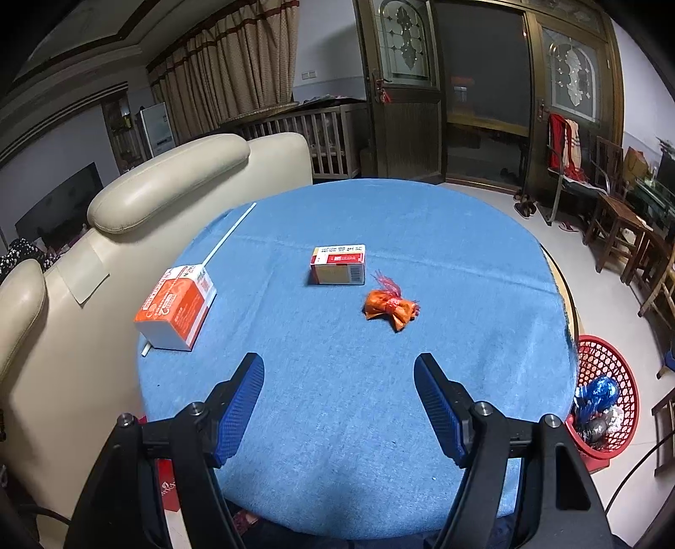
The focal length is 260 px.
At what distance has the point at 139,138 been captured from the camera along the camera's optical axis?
2.665 m

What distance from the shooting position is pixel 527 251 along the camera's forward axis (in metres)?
0.429

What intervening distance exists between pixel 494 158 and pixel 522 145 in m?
0.382

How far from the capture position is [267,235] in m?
0.583

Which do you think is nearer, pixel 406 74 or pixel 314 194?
pixel 314 194

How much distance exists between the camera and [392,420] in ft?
0.805

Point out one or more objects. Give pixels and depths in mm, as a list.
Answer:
- straw (230, 230): 630 mm
- tabletop (380, 203): 637 mm

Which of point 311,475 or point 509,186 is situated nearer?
point 311,475

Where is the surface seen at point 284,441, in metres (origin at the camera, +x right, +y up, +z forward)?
(-0.056, -0.162, 0.241)

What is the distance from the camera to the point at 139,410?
527mm

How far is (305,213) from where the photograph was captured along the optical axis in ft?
2.112

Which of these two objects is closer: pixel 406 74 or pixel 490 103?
pixel 406 74

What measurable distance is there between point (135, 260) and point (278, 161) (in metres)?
0.604

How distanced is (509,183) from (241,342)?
116.23 inches

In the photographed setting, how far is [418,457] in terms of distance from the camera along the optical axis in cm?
21.0

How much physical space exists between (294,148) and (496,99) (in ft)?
7.320

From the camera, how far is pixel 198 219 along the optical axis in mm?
633

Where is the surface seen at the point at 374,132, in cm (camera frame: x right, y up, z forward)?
(27.5, 115.9, 164.2)
